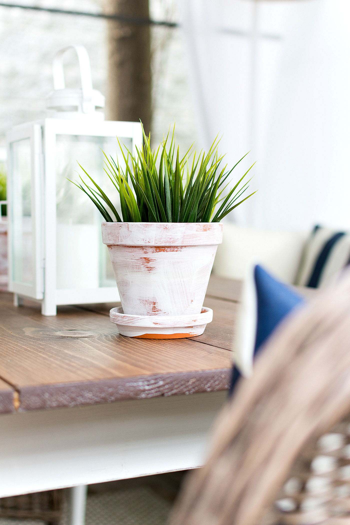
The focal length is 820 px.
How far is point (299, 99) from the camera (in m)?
3.353
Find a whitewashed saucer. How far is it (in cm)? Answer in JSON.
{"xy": [161, 325], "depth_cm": 99.0}
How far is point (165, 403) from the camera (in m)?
0.917
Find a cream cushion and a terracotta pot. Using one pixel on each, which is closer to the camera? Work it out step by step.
Cream cushion: at (259, 251), depth ≈ 308.7 cm
Terracotta pot: at (161, 264), depth ≈ 97.2 cm
Depths: 97.2 < 308.7
Closer to the camera: terracotta pot
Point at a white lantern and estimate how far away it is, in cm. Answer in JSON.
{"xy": [57, 203], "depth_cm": 119.7}
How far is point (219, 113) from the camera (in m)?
3.530
